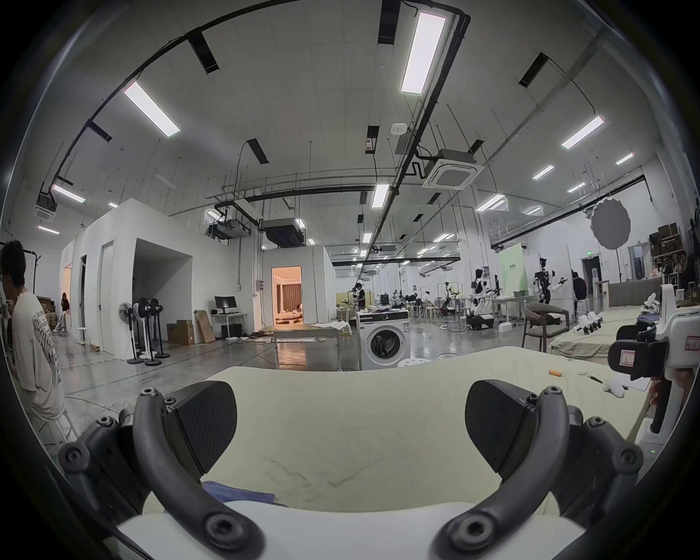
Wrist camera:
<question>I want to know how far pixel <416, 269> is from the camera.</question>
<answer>Roughly 342.3 inches</answer>
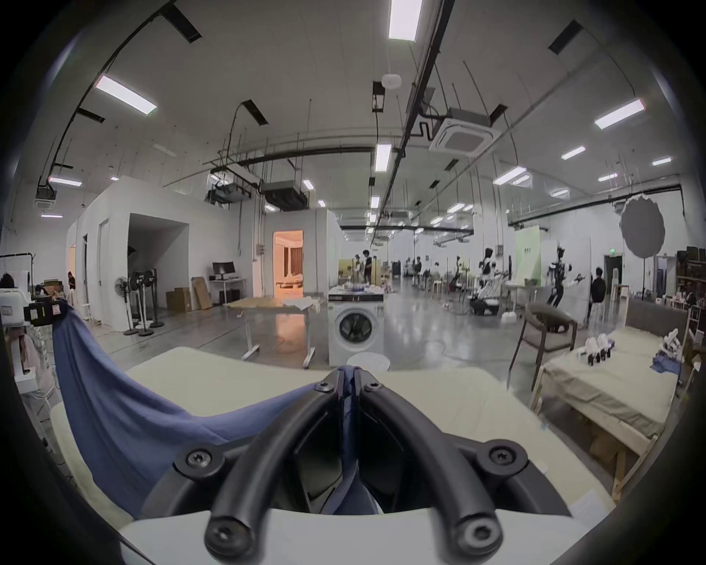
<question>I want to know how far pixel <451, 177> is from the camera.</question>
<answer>Roughly 313.2 inches</answer>
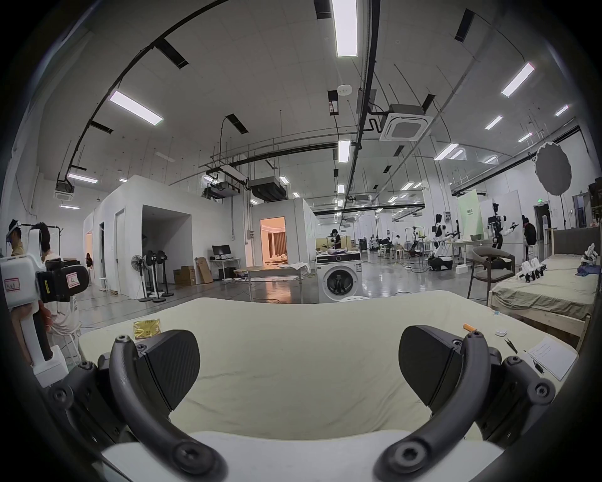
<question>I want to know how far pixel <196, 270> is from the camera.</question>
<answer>Roughly 207.7 inches</answer>
